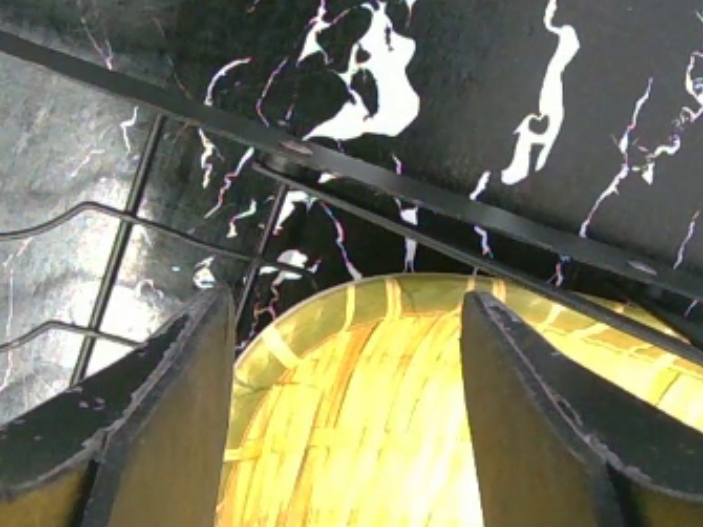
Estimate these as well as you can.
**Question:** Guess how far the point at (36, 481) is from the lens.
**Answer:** 6.6 cm

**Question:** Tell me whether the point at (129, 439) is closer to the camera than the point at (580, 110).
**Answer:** Yes

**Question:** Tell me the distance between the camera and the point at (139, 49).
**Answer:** 23.2 cm

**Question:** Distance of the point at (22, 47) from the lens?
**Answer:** 22.7 cm

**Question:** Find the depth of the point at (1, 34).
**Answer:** 22.5 cm

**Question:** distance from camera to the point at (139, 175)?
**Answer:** 24.2 cm

